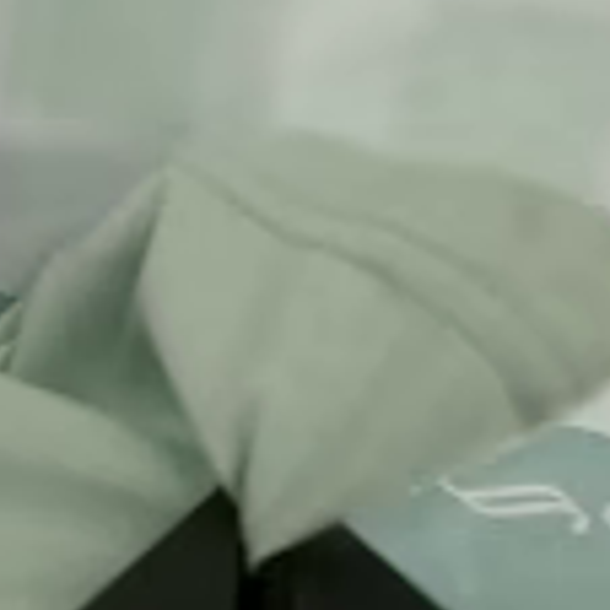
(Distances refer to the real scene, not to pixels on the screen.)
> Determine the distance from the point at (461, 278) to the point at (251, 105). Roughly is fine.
Just about 2 in.
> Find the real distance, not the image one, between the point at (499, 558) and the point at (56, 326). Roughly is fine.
About 4 in apart.
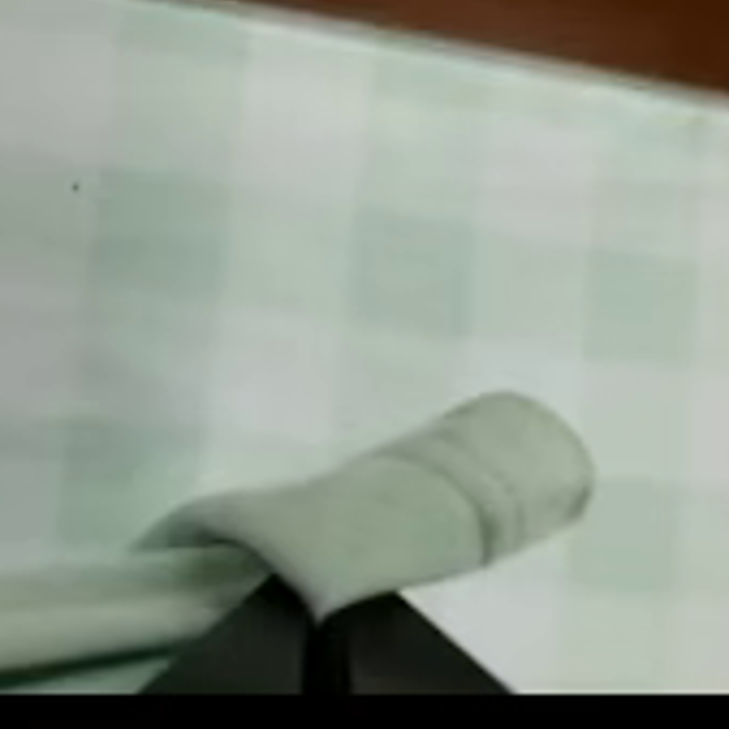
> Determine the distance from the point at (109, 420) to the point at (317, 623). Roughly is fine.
Just about 5 in.
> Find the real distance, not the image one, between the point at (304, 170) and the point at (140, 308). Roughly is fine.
About 3 in apart.
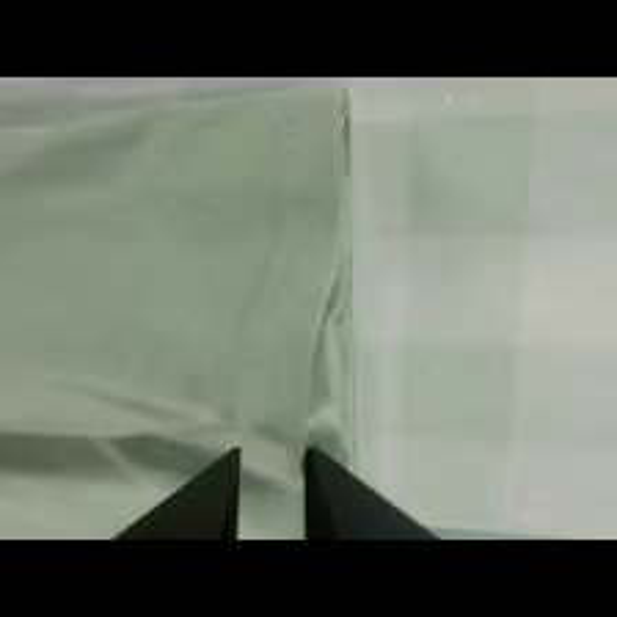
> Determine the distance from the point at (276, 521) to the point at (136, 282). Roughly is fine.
Just about 5 in.
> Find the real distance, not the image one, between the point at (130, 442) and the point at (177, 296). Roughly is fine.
About 3 in apart.
